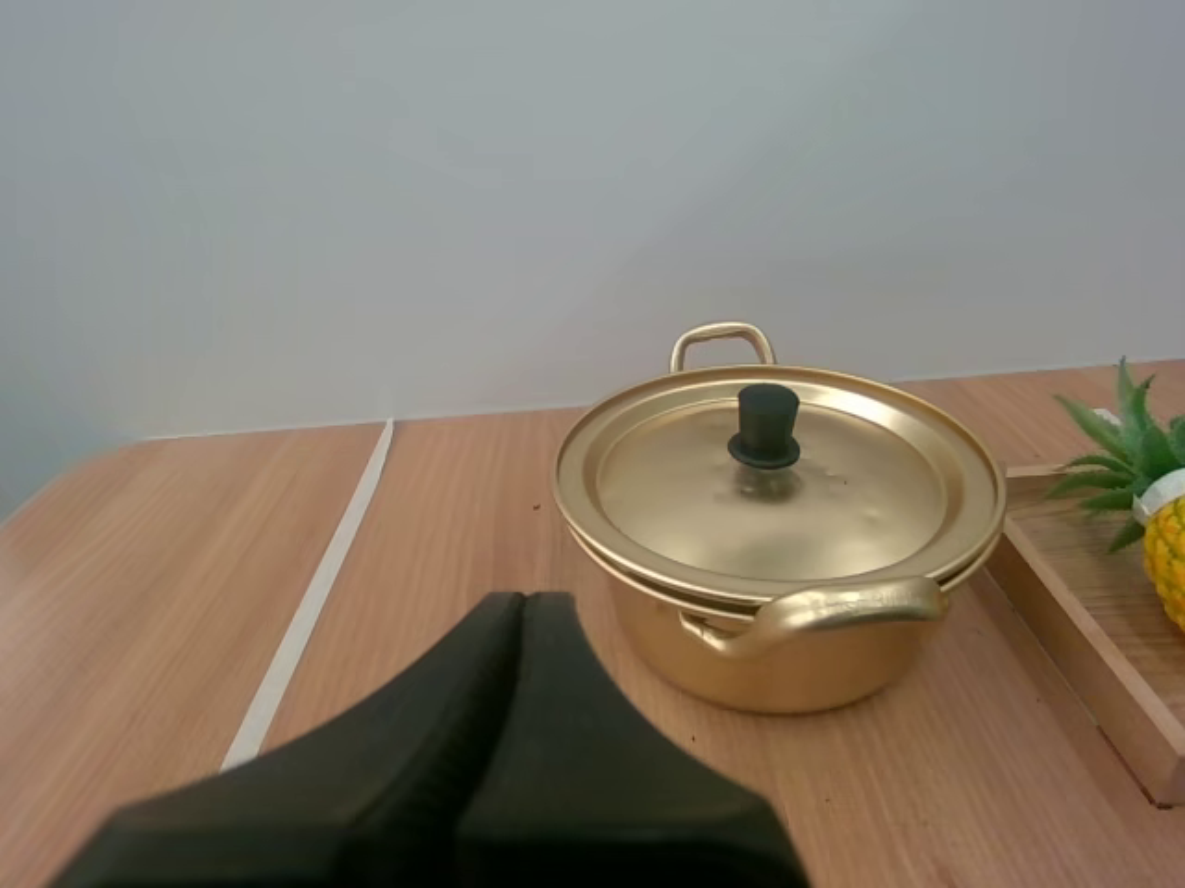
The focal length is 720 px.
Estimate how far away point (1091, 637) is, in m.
0.26
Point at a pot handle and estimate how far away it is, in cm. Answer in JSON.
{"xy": [911, 600], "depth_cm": 19.9}
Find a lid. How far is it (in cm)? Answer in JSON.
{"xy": [737, 485], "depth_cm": 26.8}
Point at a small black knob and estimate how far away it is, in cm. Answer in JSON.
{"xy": [767, 407], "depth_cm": 26.8}
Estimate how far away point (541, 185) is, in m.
0.43
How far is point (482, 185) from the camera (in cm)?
42.5
